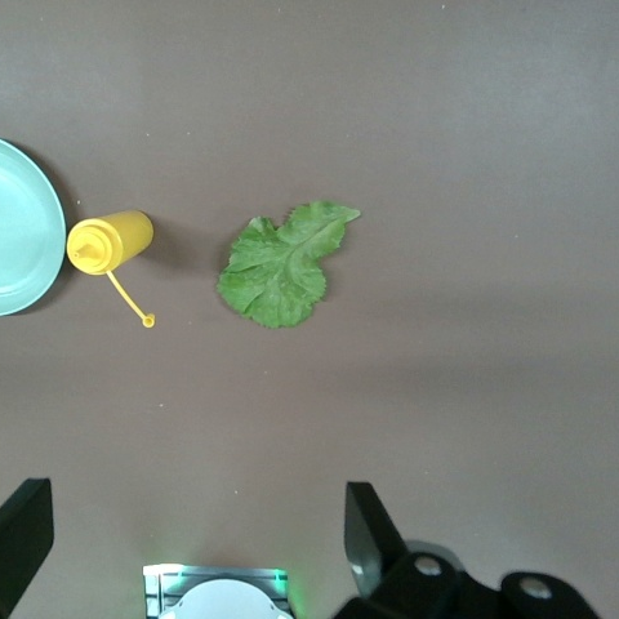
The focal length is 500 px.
How would the gripper need to translate, in its own coordinates, for its tips to touch the lettuce leaf seen at (281,263), in millimetres?

The lettuce leaf seen at (281,263) is 64 millimeters to the right, 67 millimeters up and 391 millimeters forward.

Depth estimate for the yellow squeeze bottle seen at (110,243), please. Measure in millimetres.

I'd say 406 millimeters.

Lining up with the yellow squeeze bottle seen at (110,243) — what's the left/right and up/down move for the gripper, in millimetres?

Correction is 90 millimeters to the left and 87 millimeters up.

